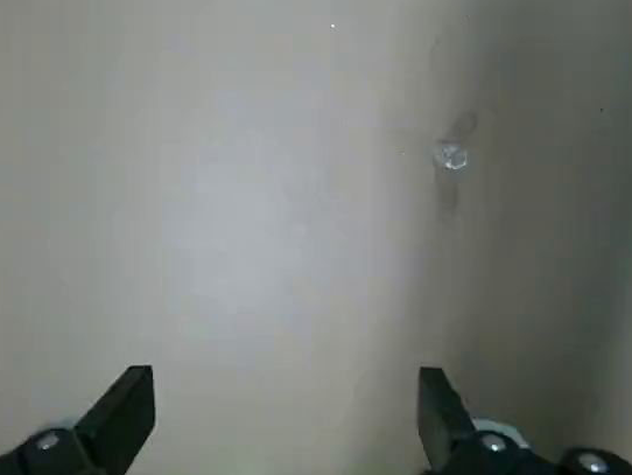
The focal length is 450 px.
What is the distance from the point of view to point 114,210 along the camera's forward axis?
60.2 centimetres

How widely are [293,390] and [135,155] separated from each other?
38.8 cm

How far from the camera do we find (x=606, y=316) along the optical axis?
588 millimetres

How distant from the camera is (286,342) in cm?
63.2

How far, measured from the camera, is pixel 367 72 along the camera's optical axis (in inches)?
21.12

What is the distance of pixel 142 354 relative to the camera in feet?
2.141

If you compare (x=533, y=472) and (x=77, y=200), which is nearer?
(x=533, y=472)

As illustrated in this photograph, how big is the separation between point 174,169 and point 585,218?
20.57 inches

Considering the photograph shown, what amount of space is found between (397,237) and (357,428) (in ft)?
0.952

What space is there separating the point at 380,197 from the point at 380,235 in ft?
0.159

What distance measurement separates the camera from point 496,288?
58.9 cm

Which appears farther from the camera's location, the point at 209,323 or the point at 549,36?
the point at 209,323

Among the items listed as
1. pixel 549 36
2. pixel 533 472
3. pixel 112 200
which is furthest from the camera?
pixel 112 200

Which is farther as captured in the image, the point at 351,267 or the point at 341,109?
the point at 351,267

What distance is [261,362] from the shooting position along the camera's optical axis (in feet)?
2.108

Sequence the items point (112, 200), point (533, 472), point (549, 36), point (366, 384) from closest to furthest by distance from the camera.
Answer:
point (533, 472) < point (549, 36) < point (112, 200) < point (366, 384)

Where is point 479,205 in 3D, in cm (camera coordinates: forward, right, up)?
(56.5, 20.5, 4.0)

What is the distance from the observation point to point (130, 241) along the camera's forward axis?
0.611 meters

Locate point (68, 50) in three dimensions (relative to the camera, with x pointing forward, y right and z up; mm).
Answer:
(556, -311, 234)

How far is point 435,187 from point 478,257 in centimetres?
10.8

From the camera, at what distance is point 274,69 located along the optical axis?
1.782ft

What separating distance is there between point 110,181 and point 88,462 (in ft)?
1.846

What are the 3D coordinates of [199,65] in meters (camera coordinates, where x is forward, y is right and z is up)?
(0.548, -0.142, 0.211)
